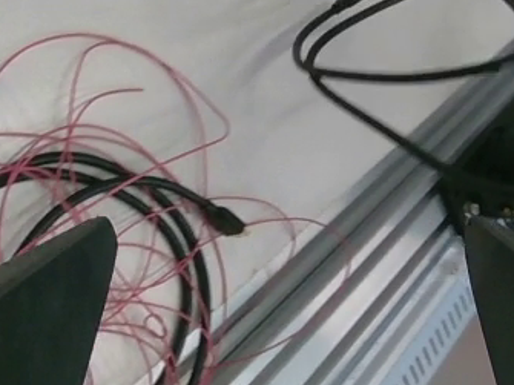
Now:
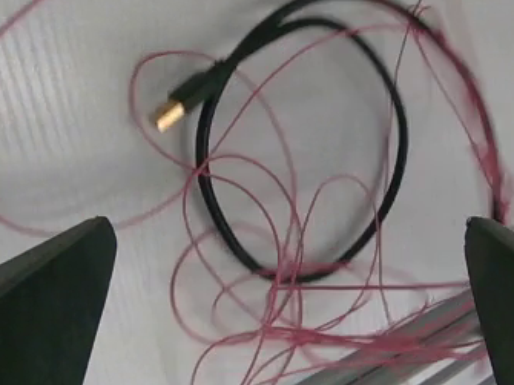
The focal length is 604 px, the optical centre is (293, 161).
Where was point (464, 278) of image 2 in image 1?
[285, 236]
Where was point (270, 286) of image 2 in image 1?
hidden
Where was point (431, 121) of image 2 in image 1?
[176, 94]
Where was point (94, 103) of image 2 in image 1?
out of view
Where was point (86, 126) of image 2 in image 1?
out of view
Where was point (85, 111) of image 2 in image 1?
out of view
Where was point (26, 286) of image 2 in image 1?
on the gripper
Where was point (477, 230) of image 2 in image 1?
on the gripper
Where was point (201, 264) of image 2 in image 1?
out of view
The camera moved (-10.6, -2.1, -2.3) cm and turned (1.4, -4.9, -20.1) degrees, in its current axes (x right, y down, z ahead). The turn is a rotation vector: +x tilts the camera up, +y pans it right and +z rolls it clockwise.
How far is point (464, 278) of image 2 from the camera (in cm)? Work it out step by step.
Same point in image 1: (285, 236)
Lens distortion: small
Corrected for the turn = (285, 236) rotated by (-1.4, 4.9, 20.1) degrees = (308, 252)
Disparity in x = 308 - 464 = -156 px
Pixels from centre = 308 - 293 = 15 px
Depth = (focal length × move right - pixels from centre × move ahead) / disparity = (604 × (-10.6) - 15 × (-2.3)) / (-156) = (-6402.4 - (-34.5)) / (-156) = -6367.9 / (-156) = 40.8 cm
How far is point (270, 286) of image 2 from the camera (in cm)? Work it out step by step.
Same point in image 1: hidden, so can't triangulate
Depth ≈ 30.4 cm
